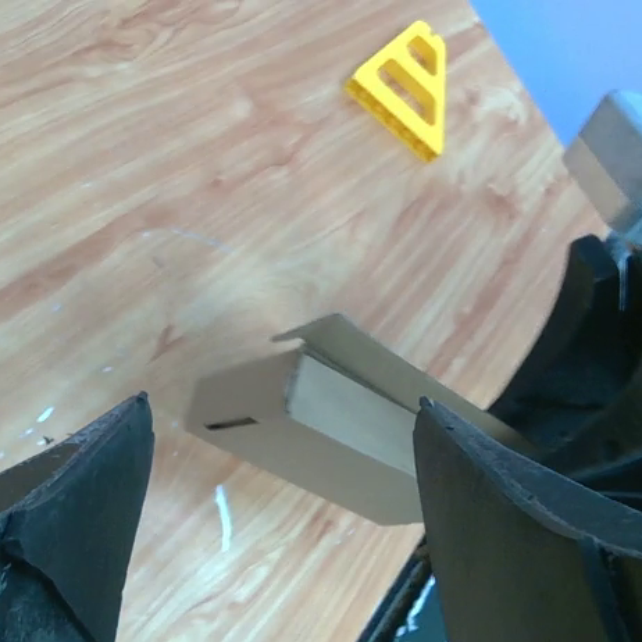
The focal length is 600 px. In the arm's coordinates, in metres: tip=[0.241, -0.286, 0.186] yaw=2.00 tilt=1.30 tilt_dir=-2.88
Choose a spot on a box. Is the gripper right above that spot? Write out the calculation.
Box: pixel (309, 410)
Spot straight below the gripper: (98, 483)
Offset right in the image ~ 0.043 m
Offset up in the image ~ 0.018 m
Image right, in the arm's axes = (cos(yaw), sin(yaw)) = (cos(2.00), sin(2.00)) = (-0.416, 0.909)
Image up, in the arm's axes = (-sin(yaw), cos(yaw)) = (-0.909, -0.416)
Move = offset right * image right + offset up * image up = 0.043 * (-0.416, 0.909) + 0.018 * (-0.909, -0.416) = (-0.034, 0.032) m
Target = tip + move = (0.241, -0.286) + (-0.034, 0.032) = (0.207, -0.254) m
Distance to move = sqrt((-0.034)**2 + 0.032**2) = 0.047 m
Lined up (within 0.02 m)? 0.047 >= 0.02, so no
